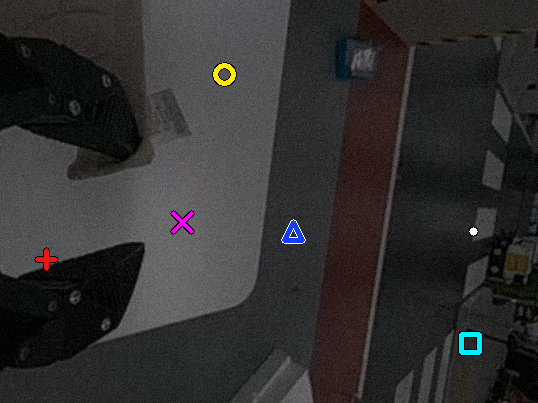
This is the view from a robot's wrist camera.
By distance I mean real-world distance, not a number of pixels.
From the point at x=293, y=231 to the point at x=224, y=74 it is 1.58 m.
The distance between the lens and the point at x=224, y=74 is 0.40 m.
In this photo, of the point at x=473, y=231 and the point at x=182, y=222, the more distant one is the point at x=473, y=231.
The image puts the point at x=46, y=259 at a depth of 0.29 m.
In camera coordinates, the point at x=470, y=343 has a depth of 6.20 m.
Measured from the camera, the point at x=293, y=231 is 1.95 m away.
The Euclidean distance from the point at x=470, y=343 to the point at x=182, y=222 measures 7.22 m.
